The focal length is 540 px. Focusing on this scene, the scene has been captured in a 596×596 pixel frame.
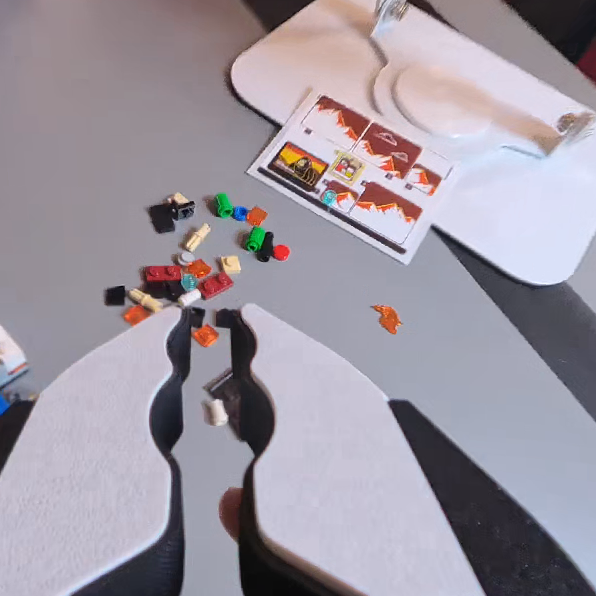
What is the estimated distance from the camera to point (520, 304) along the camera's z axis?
0.300 metres

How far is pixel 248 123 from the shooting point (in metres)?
0.319

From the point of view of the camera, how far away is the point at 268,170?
301 millimetres

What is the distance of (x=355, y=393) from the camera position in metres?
0.099

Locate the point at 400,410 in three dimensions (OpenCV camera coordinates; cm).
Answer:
(1.7, 2.0, 9.6)

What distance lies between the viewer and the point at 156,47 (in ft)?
1.092

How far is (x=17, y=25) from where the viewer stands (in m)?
0.312

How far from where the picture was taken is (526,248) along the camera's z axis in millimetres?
317

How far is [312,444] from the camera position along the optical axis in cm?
8.6

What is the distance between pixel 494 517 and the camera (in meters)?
0.077

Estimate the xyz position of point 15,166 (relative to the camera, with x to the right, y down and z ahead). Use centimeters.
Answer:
(-14.3, -6.6, 25.8)

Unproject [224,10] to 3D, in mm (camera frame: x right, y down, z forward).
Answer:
(-52, -187, 369)
